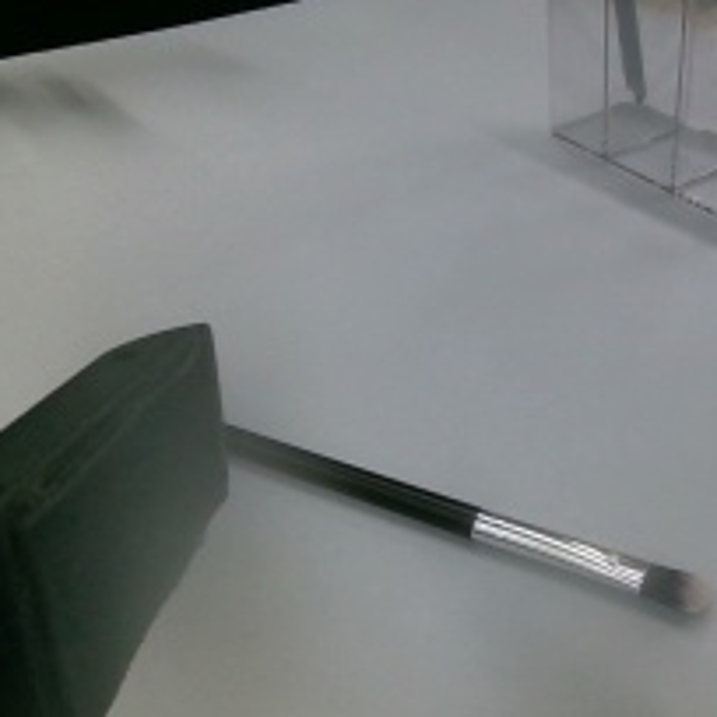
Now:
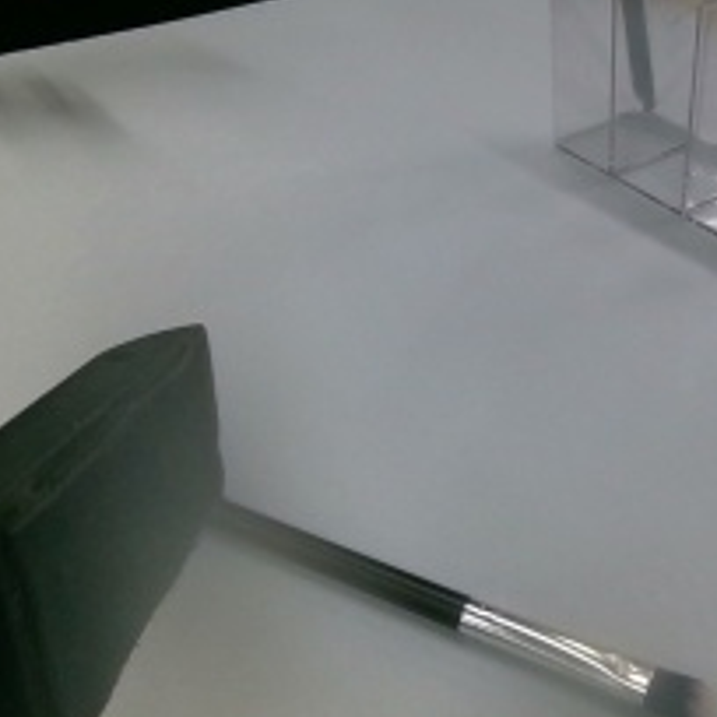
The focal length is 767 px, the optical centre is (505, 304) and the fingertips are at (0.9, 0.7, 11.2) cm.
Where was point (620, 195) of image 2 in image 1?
[613, 175]
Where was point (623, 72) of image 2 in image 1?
[616, 66]
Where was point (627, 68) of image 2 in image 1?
[619, 63]
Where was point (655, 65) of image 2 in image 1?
[645, 59]
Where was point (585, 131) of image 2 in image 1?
[580, 120]
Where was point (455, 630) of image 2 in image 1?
[468, 538]
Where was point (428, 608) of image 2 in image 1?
[442, 519]
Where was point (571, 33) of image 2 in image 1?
[566, 29]
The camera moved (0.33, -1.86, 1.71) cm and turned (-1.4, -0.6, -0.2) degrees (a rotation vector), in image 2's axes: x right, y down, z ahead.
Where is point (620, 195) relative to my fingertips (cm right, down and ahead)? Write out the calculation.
Match in image 1: (613, 175)
Lens distortion: small
Without the rotation = (613, 175) rotated by (1.4, 0.6, 0.2) degrees = (622, 156)
Disparity in y = 156 - 195 = -39 px
Pixels from centre = 156 - 304 = -148 px
Depth = (focal length · move down - pixels from centre · move ahead) / disparity = (767 · (-1.86) - (-148) · 1.71) / (-39) = (-1426.62 - (-253.08)) / (-39) = -1173.54 / (-39) = 30.1 cm
Right of the camera = (x - centre x) · depth / focal length = (620 - 505) · 30.1 / 767 = 4.5 cm
Down from the camera = (y - centre y) · depth / focal length = (195 - 304) · 30.1 / 767 = -4.3 cm
Offset = (right, down, depth) - fingertips = (4.5, -4.3, 30.1) - (0.9, 0.7, 11.2) = (3.6, -5.0, 18.9) cm
If I closed now, would that point be between the fingertips? no
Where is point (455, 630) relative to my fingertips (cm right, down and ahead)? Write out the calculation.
Match in image 1: (468, 538)
Lens distortion: small
Without the rotation = (468, 538) rotated by (1.4, 0.6, 0.2) degrees = (476, 517)
Disparity in y = 517 - 630 = -113 px
Pixels from centre = 517 - 304 = 213 px
Depth = (focal length · move down - pixels from centre · move ahead) / disparity = (767 · (-1.86) - 213 · 1.71) / (-113) = (-1426.62 - 364.23) / (-113) = -1790.85 / (-113) = 15.8 cm
Right of the camera = (x - centre x) · depth / focal length = (455 - 505) · 15.8 / 767 = -1.0 cm
Down from the camera = (y - centre y) · depth / focal length = (630 - 304) · 15.8 / 767 = 6.7 cm
Offset = (right, down, depth) - fingertips = (-1.0, 6.7, 15.8) - (0.9, 0.7, 11.2) = (-1.9, 6.0, 4.6) cm
If I closed now, would that point be between the fingertips? no
